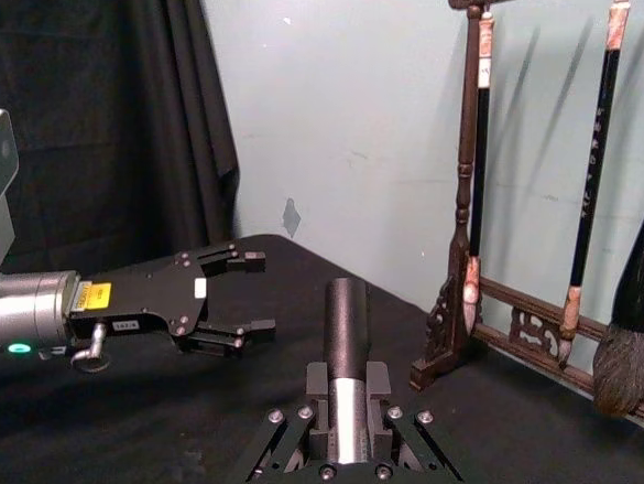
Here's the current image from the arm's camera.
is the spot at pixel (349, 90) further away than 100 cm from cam Nope
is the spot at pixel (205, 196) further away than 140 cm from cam Nope
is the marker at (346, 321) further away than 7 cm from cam Yep
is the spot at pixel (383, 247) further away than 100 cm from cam Nope
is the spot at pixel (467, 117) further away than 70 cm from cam Nope
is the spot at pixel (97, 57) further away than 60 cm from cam Yep
